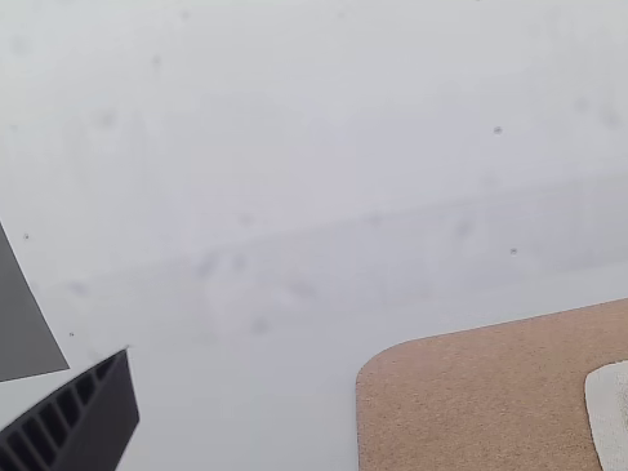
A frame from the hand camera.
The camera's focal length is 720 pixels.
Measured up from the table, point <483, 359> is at 0 centimeters.
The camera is 29 centimeters above the table.
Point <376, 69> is 10 centimeters above the table.
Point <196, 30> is 18 centimeters above the table.
